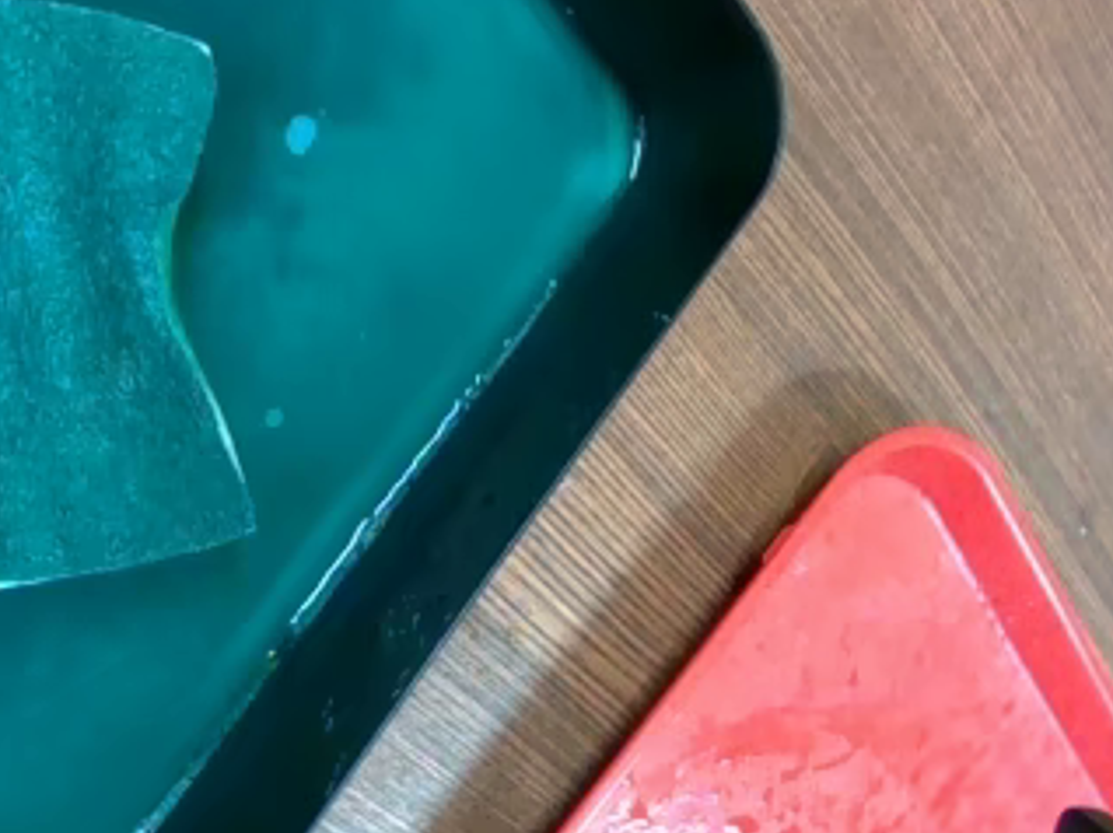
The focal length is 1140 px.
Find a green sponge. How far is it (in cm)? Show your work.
Pixel: (33, 99)
Opposite edges: (21, 0), (102, 568)
Size in pixels = sqrt((102 - 21)**2 + (568 - 0)**2) = 574 px
Real size ~ 8.8 cm
Depth = focal length * real size / size in pixels = 1140 * 8.8 / 574 = 17.5 cm
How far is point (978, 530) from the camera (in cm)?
33.0
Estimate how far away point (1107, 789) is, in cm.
39.0
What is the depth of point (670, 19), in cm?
23.3
